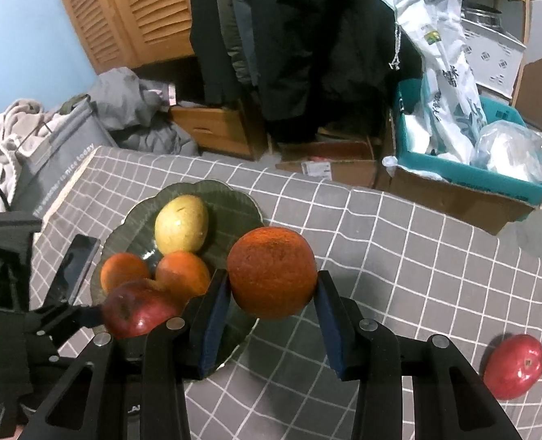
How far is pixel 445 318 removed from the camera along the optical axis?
19.9 cm

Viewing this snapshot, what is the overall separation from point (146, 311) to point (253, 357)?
0.356 feet

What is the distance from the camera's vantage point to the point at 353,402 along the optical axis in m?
0.17

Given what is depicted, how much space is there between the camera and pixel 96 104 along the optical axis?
585mm

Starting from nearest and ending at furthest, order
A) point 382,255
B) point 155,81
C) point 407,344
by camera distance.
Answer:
point 407,344 → point 382,255 → point 155,81

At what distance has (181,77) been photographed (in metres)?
0.85

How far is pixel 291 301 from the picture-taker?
4.03 inches

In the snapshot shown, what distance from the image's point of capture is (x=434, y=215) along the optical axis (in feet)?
0.80

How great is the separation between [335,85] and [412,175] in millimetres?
275

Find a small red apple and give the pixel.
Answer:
(516,366)

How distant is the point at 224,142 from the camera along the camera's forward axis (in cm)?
86.4

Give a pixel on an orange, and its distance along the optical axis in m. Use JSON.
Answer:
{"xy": [272, 273], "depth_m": 0.101}

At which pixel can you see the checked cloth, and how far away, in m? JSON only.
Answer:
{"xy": [424, 261], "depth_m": 0.231}

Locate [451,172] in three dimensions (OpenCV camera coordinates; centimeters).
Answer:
(30.2, -7.7, 33.4)

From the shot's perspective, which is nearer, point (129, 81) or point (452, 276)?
point (452, 276)

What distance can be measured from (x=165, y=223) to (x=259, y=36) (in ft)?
1.21

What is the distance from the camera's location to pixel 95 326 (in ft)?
0.53

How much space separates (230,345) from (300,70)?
0.48 meters

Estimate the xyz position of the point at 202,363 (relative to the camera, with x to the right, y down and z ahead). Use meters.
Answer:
(-0.020, 0.043, 0.064)
